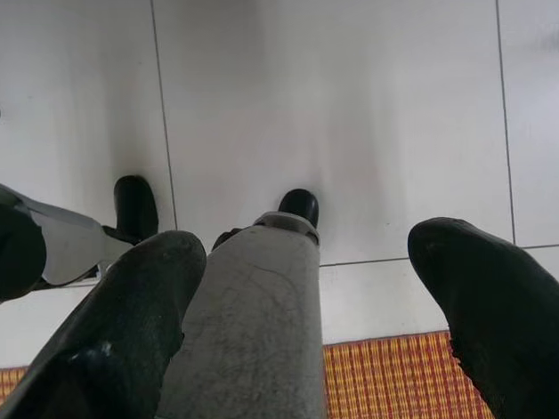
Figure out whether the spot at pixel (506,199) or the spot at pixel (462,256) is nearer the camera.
the spot at pixel (462,256)
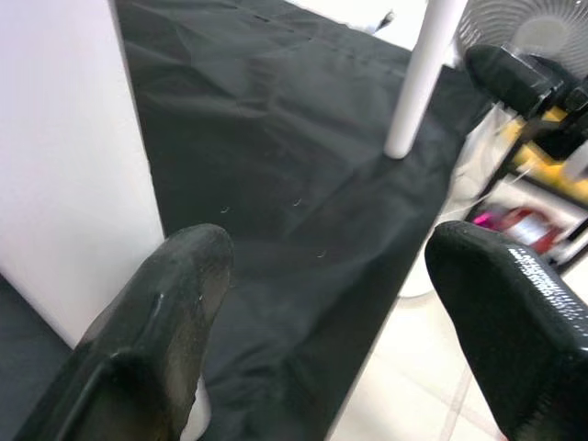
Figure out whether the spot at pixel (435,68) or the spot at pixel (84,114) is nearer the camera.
the spot at pixel (84,114)
